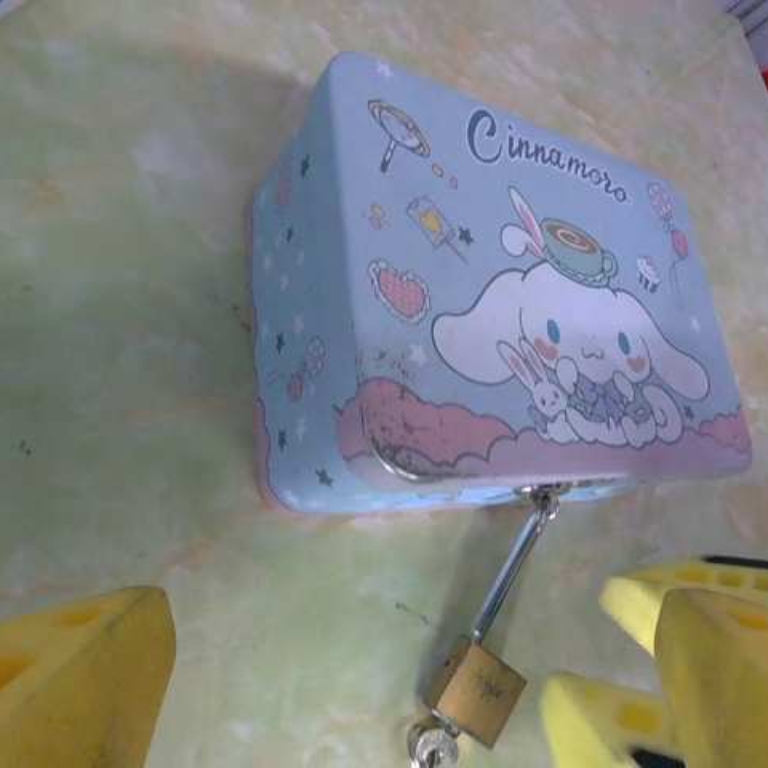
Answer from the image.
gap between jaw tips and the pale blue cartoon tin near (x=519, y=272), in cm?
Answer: Approximately 12.4 cm.
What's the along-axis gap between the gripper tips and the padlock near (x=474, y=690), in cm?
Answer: Approximately 6.3 cm.
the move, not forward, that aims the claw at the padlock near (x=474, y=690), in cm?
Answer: 2.0 cm right / 11.7 cm down.
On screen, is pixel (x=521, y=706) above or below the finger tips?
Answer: Below.
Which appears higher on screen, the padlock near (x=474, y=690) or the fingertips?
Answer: The fingertips.
